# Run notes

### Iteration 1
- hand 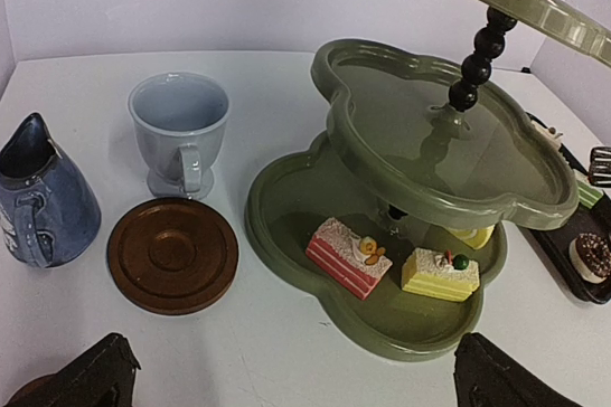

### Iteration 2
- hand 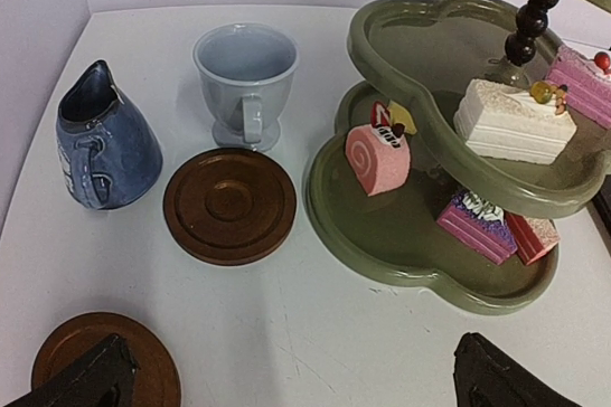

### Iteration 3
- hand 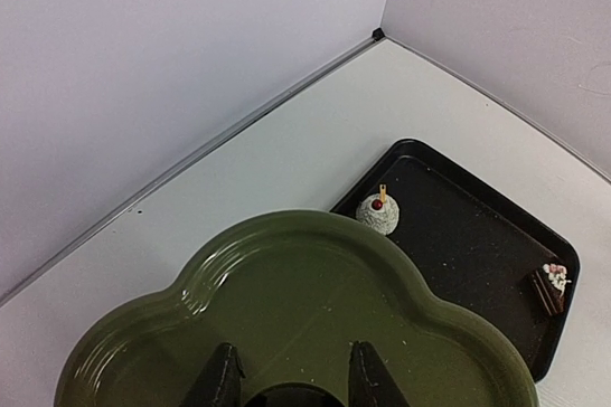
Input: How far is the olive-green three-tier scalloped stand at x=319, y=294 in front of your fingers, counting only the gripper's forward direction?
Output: 62 millimetres.
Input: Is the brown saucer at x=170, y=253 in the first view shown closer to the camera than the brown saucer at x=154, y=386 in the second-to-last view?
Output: Nope.
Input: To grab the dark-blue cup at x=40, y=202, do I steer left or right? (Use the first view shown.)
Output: Left.
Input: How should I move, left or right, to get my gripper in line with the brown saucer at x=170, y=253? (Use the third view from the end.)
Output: Left.
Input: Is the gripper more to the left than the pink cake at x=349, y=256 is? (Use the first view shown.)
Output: Yep.
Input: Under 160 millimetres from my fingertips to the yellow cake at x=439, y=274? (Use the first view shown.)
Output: Nope.
